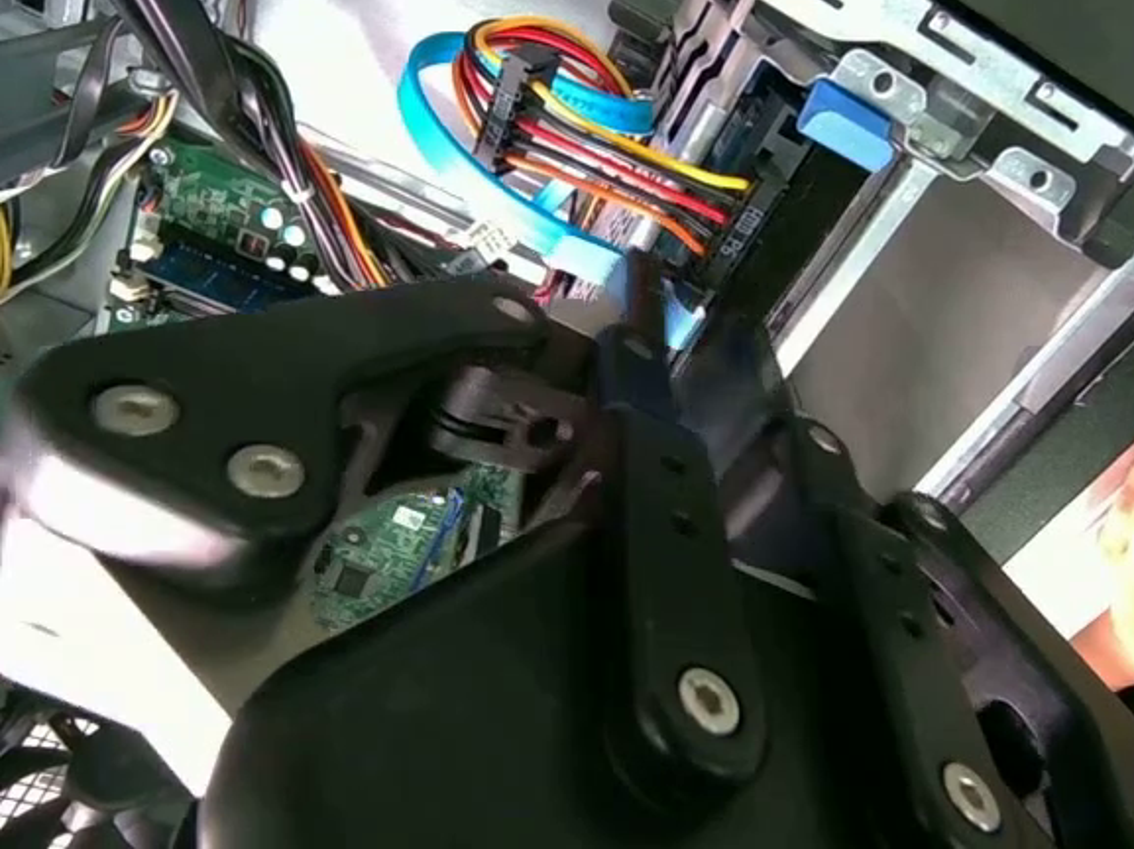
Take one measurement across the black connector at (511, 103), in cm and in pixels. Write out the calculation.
Physical size ≈ 2.4 cm
Opposite edges: (482, 163), (540, 47)
Size in pixels = √((540 - 482)² + (163 - 47)²) = 130 px
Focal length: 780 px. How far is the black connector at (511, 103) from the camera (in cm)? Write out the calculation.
Distance = focal length · physical size / size in pixels = 780 · 2.4 / 130 = 14.4 cm
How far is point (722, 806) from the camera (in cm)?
6.3
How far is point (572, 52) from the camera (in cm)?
17.3
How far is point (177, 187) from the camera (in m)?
0.286
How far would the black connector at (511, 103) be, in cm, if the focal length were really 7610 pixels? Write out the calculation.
Distance = focal length · physical size / size in pixels = 7610 · 2.4 / 130 = 140.5 cm
